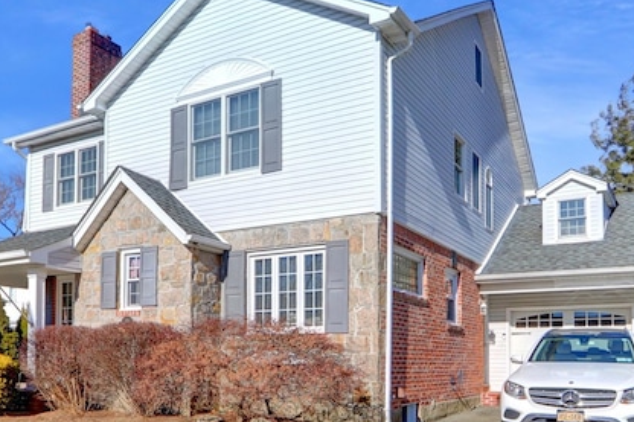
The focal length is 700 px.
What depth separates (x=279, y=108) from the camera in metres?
13.0

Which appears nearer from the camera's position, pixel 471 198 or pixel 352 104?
pixel 352 104

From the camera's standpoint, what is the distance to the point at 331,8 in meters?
12.6

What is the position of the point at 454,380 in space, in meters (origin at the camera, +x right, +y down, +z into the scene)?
(2.91, 3.57, 14.74)

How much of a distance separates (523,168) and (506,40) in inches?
188

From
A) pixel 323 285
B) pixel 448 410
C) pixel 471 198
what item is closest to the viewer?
pixel 323 285

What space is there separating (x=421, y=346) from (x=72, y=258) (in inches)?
289

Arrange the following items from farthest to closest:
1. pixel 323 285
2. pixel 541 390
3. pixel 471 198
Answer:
1. pixel 471 198
2. pixel 323 285
3. pixel 541 390

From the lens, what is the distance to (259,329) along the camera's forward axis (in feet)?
34.0

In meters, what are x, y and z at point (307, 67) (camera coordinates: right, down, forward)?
(-0.19, -2.60, 12.82)

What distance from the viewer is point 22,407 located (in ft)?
40.8

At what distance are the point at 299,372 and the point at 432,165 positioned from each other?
6101 millimetres

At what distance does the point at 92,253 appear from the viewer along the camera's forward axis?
560 inches

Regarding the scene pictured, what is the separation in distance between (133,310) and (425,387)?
5.79 meters

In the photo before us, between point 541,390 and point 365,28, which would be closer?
point 541,390

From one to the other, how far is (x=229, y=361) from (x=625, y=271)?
30.7 feet

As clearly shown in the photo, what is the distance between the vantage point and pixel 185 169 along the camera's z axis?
14.1 m

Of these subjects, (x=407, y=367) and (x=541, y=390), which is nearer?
(x=541, y=390)

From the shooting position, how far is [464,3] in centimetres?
1561

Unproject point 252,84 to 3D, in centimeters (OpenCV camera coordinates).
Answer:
(-125, -242, 1344)

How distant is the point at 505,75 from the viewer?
19601 mm

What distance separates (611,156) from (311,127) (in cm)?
2812

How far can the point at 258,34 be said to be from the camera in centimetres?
1361
